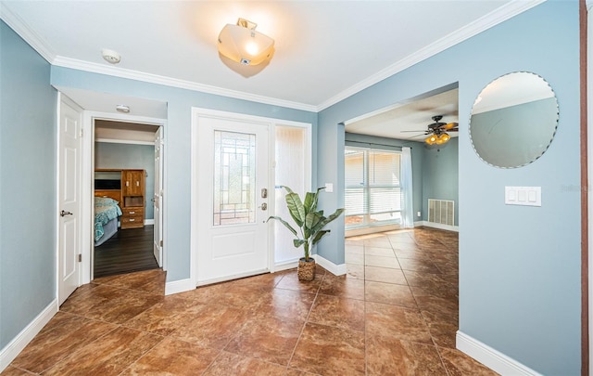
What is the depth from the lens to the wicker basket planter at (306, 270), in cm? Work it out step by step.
Edge pixels: (305, 257), (305, 281)
True size across the line of sight ≈ 30.6 cm
Size in the image = 281 - 257 = 24 px
Focal length ≈ 220 px
Depth = focal length · true size / size in the image = 220 · 30.6 / 24 = 280.5 cm
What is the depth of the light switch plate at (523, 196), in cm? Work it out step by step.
Edge pixels: (504, 196), (541, 196)
True size across the line of sight ≈ 22.9 cm
Size in the image = 541 - 504 = 37 px
Depth = focal length · true size / size in the image = 220 · 22.9 / 37 = 136.2 cm
